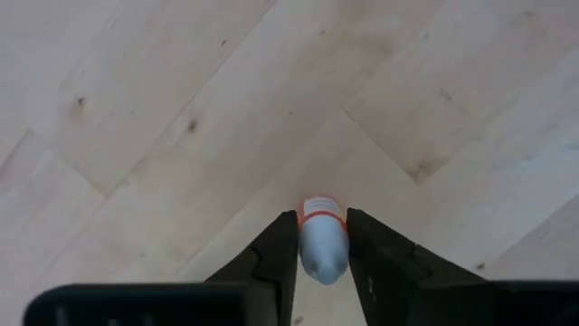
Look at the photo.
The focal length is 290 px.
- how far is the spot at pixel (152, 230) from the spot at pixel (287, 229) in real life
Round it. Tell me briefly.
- About 3 inches, straight-line.
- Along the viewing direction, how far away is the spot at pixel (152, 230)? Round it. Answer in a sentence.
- That's 5 inches.
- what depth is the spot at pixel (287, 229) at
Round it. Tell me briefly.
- Somewhere near 3 inches.
